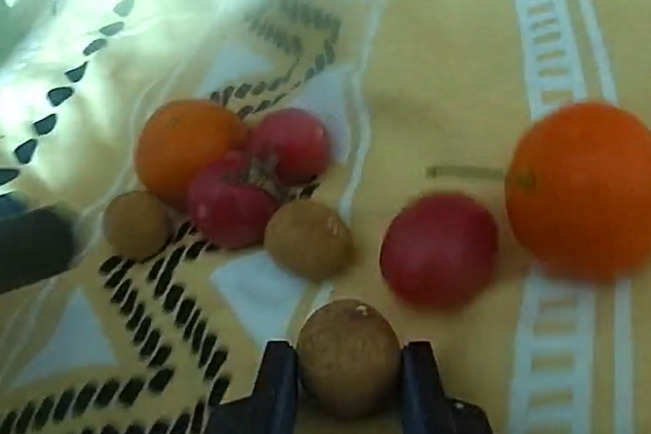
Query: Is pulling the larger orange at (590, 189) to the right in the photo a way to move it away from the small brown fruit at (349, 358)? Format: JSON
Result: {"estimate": "yes"}
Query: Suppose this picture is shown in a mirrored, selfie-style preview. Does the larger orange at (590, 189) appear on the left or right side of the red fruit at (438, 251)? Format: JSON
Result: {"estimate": "left"}
